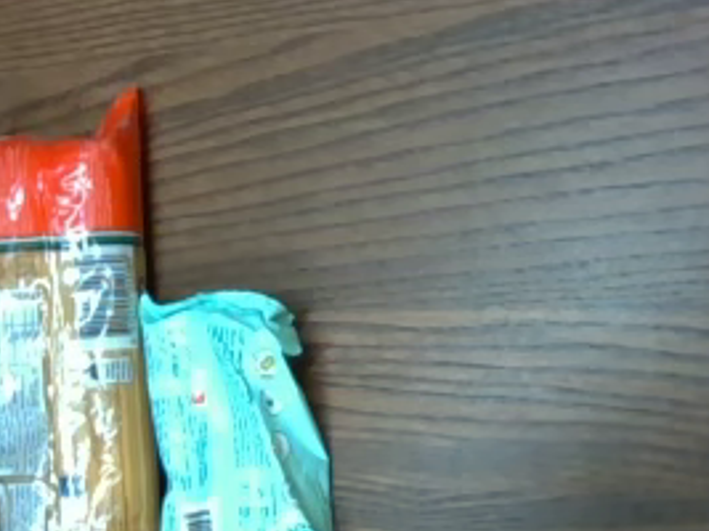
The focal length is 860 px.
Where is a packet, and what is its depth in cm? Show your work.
Location: (248, 524)
Opposite edges: (159, 451), (321, 438)
Size in the image = sqrt((321 - 159)^2 + (451 - 438)^2) = 163 px
Physical size: about 6.9 cm
Distance = focal length * physical size / size in the image = 860 * 6.9 / 163 = 36.4 cm
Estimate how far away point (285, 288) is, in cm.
37.4
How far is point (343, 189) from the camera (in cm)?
36.6
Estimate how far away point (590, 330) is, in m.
0.34
